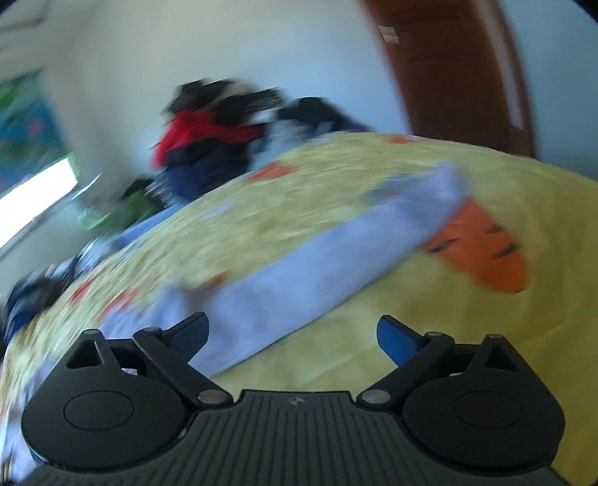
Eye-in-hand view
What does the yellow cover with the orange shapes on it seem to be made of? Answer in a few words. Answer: Soft woven fabric
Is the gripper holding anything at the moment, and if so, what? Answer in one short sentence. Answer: The gripper is open and doesn't appear to be holding anything.
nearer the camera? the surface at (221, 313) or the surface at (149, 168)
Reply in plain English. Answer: Should be the surface at (221, 313).
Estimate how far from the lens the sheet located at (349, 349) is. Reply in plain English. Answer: The sheet located at (349, 349) sits about 5.8 inches away.
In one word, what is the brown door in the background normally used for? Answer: Entry
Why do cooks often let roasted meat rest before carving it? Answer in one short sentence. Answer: Resting helps the meat keep its juices when it is cut.
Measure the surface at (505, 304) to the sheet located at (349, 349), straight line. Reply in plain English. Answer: Close to 3.7 inches.
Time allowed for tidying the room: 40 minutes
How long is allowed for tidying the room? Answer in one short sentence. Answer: The time allowed for tidying the room is 40 minutes.
